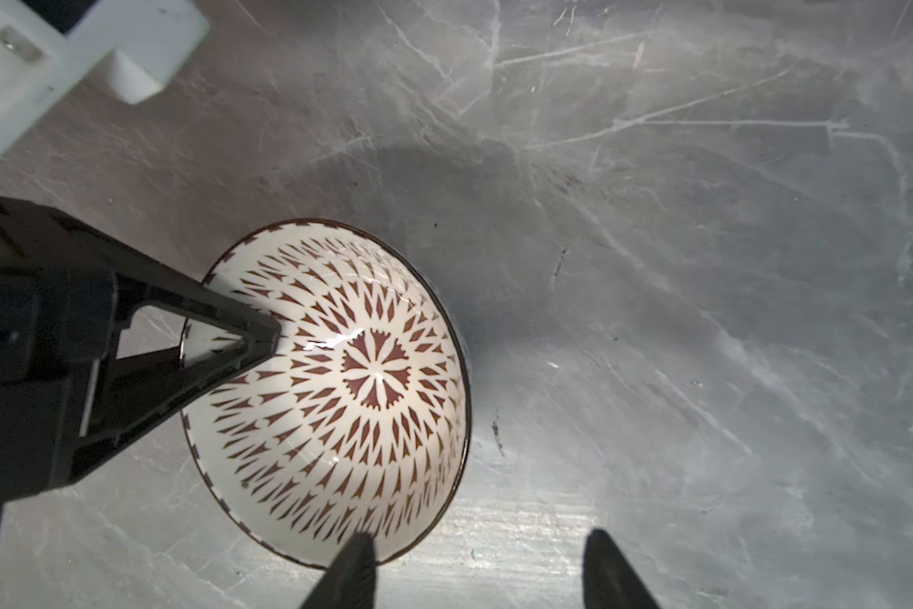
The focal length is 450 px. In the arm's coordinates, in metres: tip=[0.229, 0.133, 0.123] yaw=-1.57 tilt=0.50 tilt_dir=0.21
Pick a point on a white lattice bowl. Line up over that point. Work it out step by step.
White lattice bowl: at (328, 444)
Where the gripper would land: (511, 423)
Offset right in the image: about -0.076 m
Offset up in the image: about -0.005 m
Image right, in the arm's axes = (cos(yaw), sin(yaw)) = (cos(-1.57), sin(-1.57)) = (0.001, -1.000)
Image up, in the arm's axes = (-sin(yaw), cos(yaw)) = (1.000, 0.001)
Move = offset right * image right + offset up * image up = -0.076 * (0.001, -1.000) + (-0.005) * (1.000, 0.001) = (-0.005, 0.076) m
Target = tip + move = (0.229, 0.133) + (-0.005, 0.076) = (0.224, 0.209) m
Distance to move = sqrt((-0.005)^2 + 0.076^2) = 0.076 m
Lined up before the move (within 0.02 m)? 0.076 >= 0.02, so no
